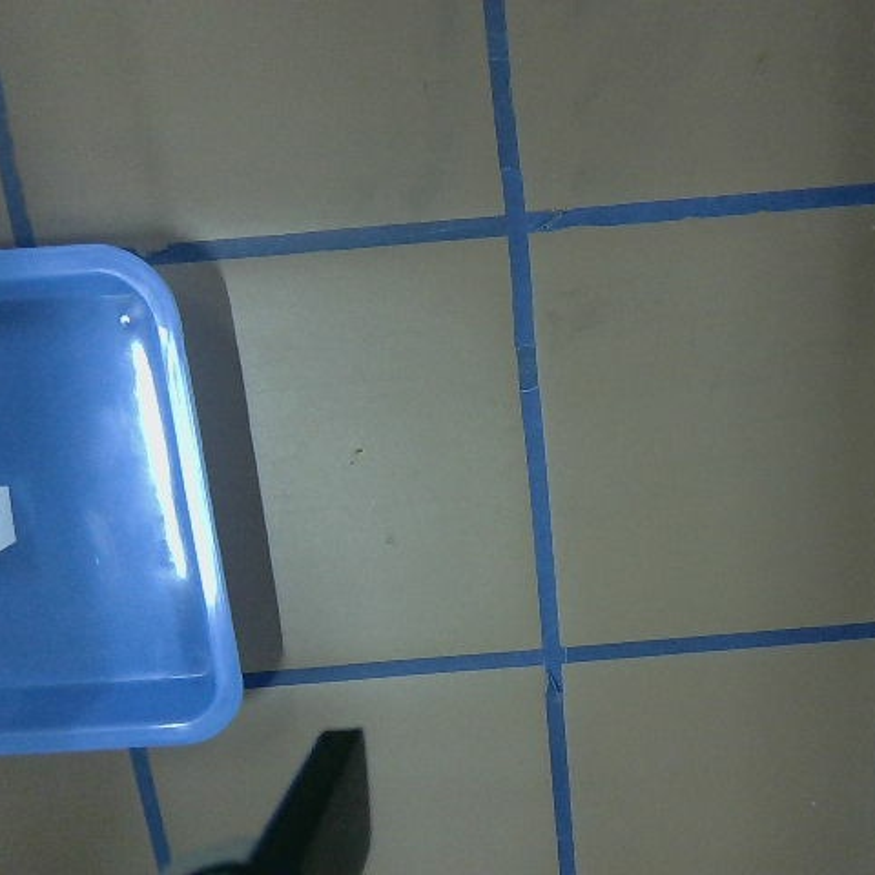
the tray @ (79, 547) lateral displacement from the jaws	left: 27.2 centimetres
the tray forward distance from tips along the tool axis	29.7 centimetres
